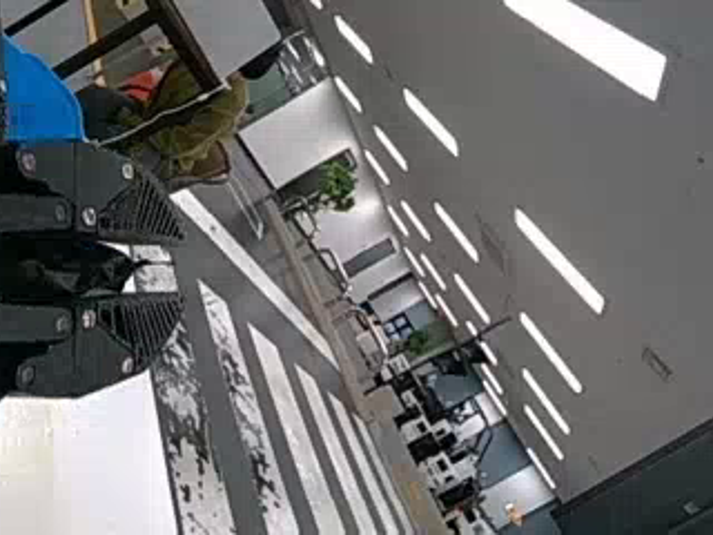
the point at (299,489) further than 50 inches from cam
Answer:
yes
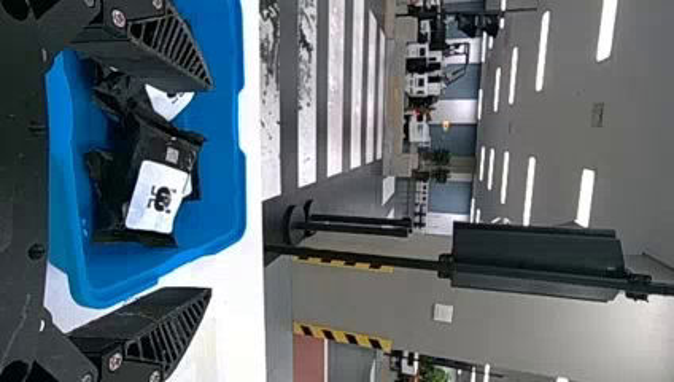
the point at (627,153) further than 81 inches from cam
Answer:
yes
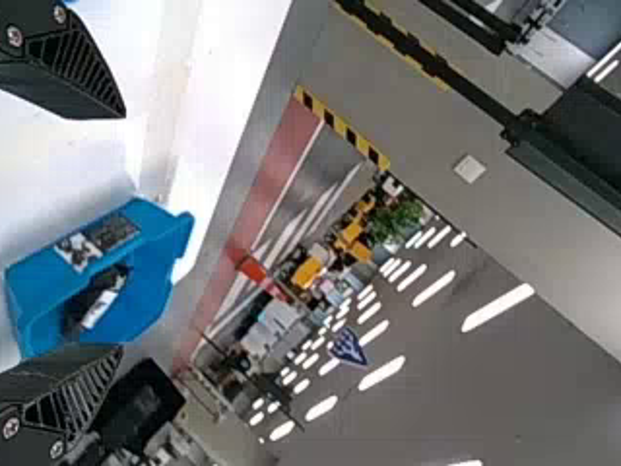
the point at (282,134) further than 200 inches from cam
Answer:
no
